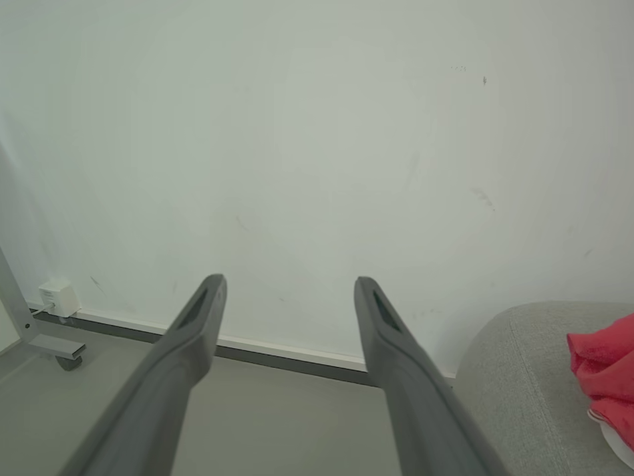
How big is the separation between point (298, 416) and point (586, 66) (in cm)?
74.9

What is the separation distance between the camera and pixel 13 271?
93.1 centimetres

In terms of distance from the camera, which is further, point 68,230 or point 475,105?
point 68,230

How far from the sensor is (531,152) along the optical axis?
492mm

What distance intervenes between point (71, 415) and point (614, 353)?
0.933m

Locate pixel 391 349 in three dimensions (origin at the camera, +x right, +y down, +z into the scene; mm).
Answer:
(18, 28, 79)

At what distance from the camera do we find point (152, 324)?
855 millimetres

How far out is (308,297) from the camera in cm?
69.0

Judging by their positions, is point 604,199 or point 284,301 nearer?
point 604,199

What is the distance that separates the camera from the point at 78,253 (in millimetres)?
821

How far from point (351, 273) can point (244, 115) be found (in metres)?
0.352

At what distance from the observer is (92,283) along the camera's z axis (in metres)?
0.854

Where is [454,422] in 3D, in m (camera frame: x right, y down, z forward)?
(0.026, 0.035, 0.061)

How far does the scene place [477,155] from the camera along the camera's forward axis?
0.511 m

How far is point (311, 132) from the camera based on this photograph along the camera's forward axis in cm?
55.9

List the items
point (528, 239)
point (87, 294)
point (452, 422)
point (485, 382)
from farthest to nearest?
point (87, 294) → point (528, 239) → point (485, 382) → point (452, 422)

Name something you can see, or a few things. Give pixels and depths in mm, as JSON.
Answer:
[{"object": "seat", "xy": [522, 372], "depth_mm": 338}]

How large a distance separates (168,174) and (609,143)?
0.735m
